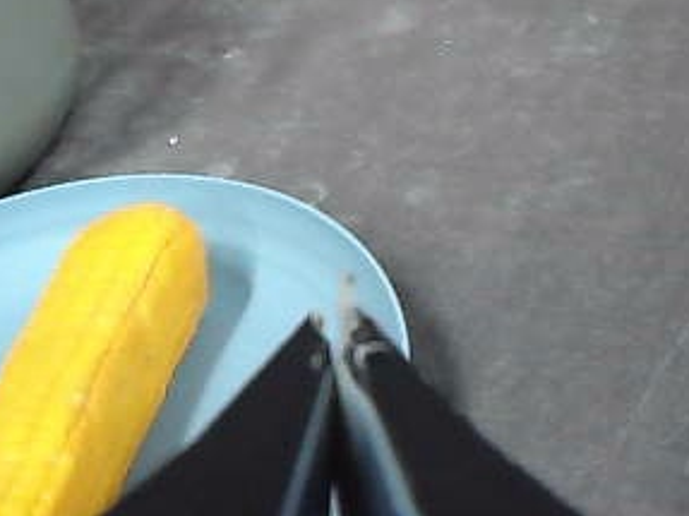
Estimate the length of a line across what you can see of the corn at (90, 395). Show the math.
Actual size ≈ 4.0 cm
Endpoints: (8, 356), (151, 424)
Apparent size = √((151 - 8)² + (424 - 356)²) = 158 px
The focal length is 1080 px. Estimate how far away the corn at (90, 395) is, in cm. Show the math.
Distance from the camera = focal length × actual size / apparent size = 1080 × 4.0 / 158 = 27.3 cm
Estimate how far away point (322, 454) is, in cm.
11.2
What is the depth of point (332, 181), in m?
0.389
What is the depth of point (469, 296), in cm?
32.5
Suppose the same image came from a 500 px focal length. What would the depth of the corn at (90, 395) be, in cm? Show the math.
Distance from the camera = focal length × actual size / apparent size = 500 × 4.0 / 158 = 12.7 cm
